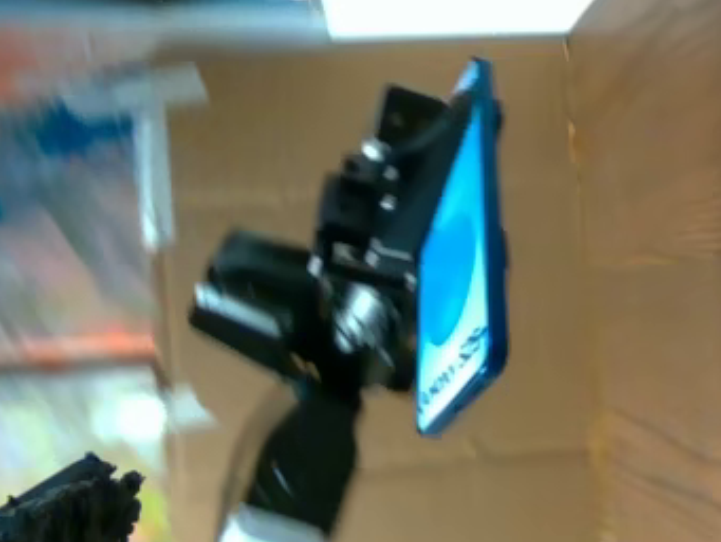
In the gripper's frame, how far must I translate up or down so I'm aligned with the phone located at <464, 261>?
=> Down 4.5 centimeters.
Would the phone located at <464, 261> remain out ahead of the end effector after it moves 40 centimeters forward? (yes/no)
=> No.
